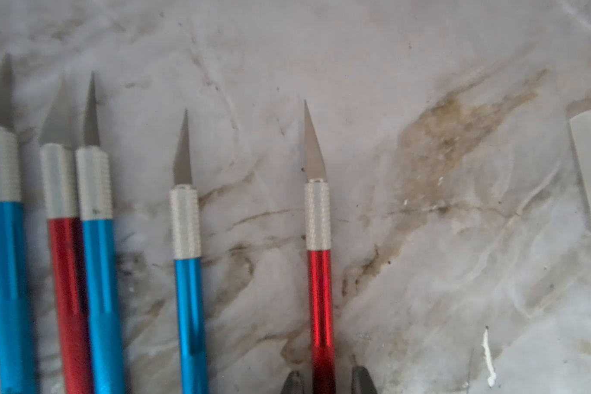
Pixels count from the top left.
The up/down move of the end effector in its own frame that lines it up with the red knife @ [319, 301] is 23 mm up.
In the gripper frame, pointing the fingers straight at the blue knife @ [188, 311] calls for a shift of 42 mm left and 24 mm up.
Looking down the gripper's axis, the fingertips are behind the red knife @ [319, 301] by 11 mm.
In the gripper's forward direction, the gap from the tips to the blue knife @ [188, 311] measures 6 mm.
